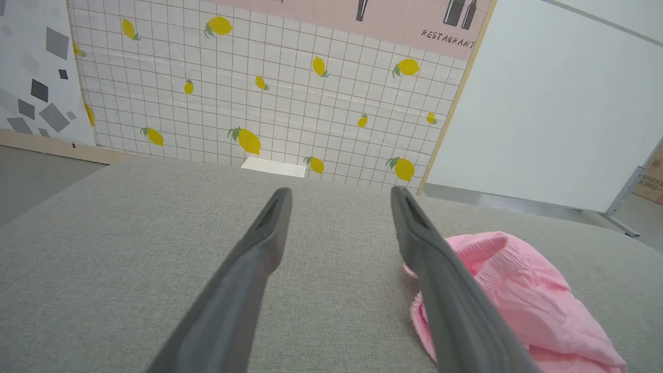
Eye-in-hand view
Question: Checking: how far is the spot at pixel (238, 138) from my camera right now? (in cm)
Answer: roughly 92.0 centimeters

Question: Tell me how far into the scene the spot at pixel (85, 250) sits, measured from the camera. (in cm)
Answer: roughly 24.4 centimeters

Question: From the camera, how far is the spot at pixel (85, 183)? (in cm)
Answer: roughly 35.1 centimeters

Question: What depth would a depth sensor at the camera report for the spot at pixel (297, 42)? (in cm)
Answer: roughly 77.4 centimeters

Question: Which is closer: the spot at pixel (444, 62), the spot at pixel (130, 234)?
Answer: the spot at pixel (130, 234)

